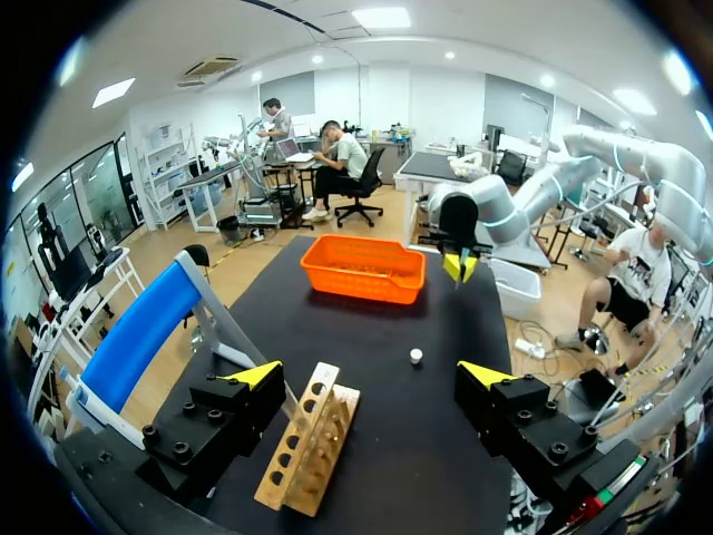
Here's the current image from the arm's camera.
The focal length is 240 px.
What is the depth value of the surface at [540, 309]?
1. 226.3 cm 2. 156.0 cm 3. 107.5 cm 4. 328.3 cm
2
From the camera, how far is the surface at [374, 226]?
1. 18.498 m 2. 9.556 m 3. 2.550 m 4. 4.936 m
3
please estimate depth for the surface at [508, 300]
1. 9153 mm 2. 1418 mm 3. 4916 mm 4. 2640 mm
2
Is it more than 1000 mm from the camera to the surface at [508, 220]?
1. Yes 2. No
2
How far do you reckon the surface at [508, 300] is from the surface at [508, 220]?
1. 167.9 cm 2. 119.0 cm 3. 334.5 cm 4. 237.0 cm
2
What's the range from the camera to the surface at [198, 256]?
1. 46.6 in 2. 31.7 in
1
